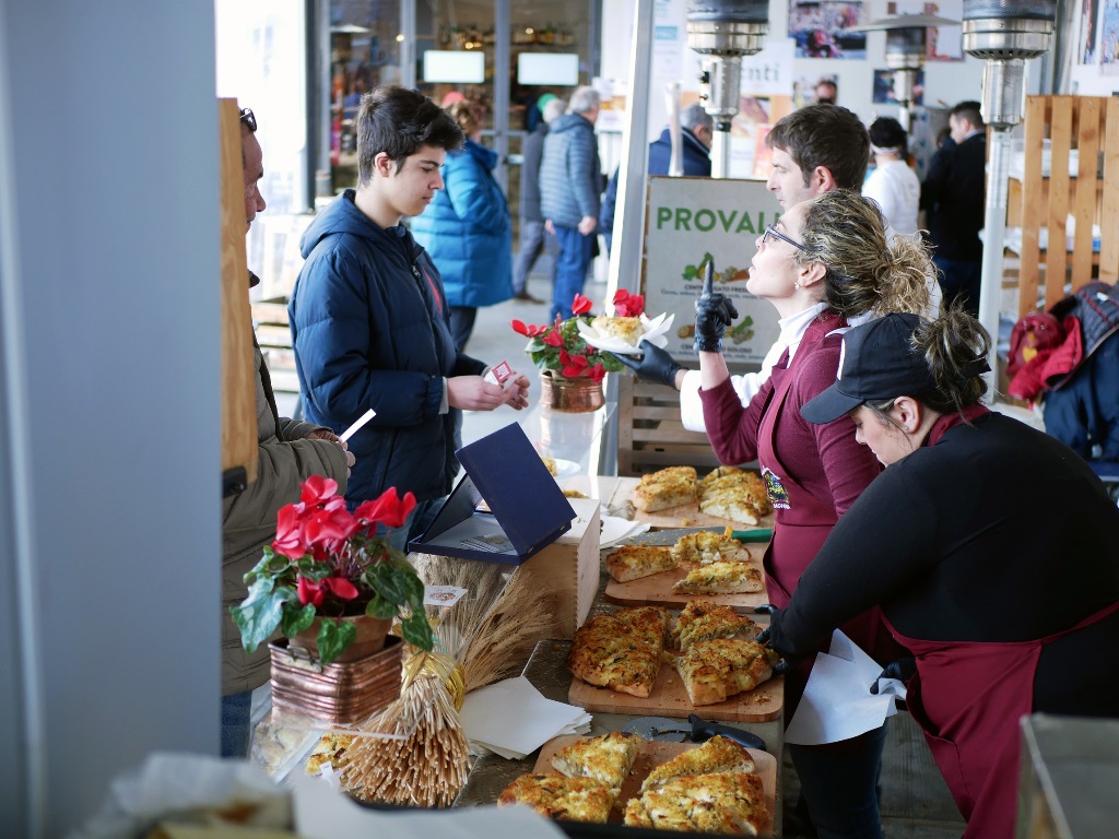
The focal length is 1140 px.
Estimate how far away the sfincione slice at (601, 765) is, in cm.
179.7
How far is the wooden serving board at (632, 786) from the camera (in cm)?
183.6
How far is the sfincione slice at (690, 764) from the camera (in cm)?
178.7
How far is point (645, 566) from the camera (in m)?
2.672
